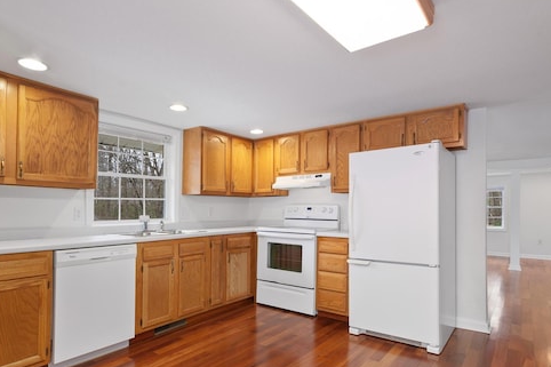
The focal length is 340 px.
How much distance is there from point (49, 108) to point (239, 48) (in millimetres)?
1680

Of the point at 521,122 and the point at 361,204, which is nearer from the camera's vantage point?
the point at 361,204

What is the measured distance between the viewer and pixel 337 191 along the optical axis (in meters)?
3.97

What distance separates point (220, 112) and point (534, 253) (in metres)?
8.85

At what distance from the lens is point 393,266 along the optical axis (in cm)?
305

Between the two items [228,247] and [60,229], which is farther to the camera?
[228,247]

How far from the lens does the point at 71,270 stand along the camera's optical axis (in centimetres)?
242

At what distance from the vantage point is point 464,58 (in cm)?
232

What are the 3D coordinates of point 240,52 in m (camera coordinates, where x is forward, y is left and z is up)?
(2.18, 0.22, 0.81)

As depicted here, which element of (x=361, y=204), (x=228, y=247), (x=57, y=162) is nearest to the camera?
(x=57, y=162)

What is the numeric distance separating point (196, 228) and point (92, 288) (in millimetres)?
1850

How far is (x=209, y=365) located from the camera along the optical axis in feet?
8.22

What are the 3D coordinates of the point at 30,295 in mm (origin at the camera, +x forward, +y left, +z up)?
(2227, 1676, -767)

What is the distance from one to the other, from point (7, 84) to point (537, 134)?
5.70 m

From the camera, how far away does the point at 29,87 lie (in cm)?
257

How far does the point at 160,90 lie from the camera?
9.39ft

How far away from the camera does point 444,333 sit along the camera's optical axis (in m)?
2.94

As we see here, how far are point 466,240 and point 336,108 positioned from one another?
1845 millimetres

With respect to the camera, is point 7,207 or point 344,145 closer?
point 7,207

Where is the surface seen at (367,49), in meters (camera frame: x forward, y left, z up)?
(2.18, -0.56, 0.82)

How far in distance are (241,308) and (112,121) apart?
99.5 inches

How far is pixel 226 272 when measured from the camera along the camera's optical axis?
12.6 feet

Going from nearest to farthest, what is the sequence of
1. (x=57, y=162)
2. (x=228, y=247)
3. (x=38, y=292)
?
(x=38, y=292) → (x=57, y=162) → (x=228, y=247)
